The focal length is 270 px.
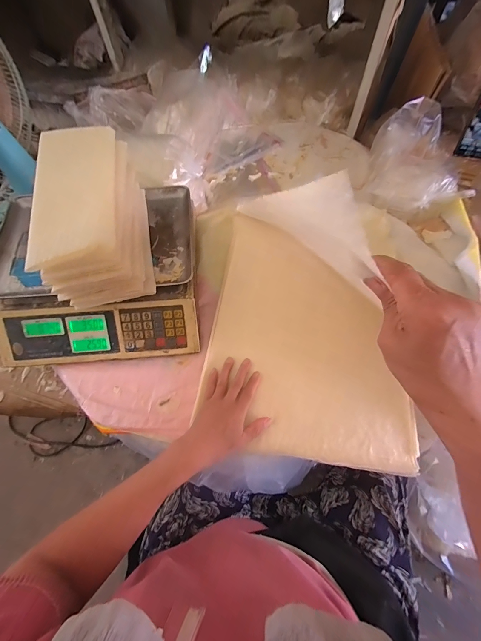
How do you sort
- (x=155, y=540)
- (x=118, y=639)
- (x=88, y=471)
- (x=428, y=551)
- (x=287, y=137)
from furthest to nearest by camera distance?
(x=88, y=471) → (x=287, y=137) → (x=428, y=551) → (x=155, y=540) → (x=118, y=639)

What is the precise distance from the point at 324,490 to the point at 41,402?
0.560m

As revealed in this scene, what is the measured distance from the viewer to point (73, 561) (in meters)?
0.283

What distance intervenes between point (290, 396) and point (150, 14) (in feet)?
4.676

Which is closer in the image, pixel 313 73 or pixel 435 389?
pixel 435 389

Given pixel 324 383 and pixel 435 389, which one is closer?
pixel 435 389

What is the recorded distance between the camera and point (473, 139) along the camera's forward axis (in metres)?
0.658

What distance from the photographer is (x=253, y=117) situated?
2.776 feet

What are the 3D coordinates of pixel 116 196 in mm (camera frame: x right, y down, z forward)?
(-178, -179, 390)

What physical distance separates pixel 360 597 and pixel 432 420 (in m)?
0.298

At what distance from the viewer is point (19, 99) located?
64.5 cm

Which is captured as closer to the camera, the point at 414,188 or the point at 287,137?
the point at 414,188

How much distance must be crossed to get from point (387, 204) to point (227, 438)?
1.906 ft

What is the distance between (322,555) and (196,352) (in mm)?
348

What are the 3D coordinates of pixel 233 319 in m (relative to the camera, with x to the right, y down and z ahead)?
(-0.014, -0.002, 0.511)

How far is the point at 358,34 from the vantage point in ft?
3.016

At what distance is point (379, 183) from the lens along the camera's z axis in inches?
23.93

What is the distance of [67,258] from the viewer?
34.6 cm

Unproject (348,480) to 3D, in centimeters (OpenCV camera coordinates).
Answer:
(19.2, 28.5, 48.3)

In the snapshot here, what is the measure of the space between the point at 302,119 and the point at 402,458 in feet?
3.005

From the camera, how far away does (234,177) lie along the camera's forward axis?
70.2 centimetres

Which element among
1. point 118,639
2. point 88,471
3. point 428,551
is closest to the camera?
point 118,639

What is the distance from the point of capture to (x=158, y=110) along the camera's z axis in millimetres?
654
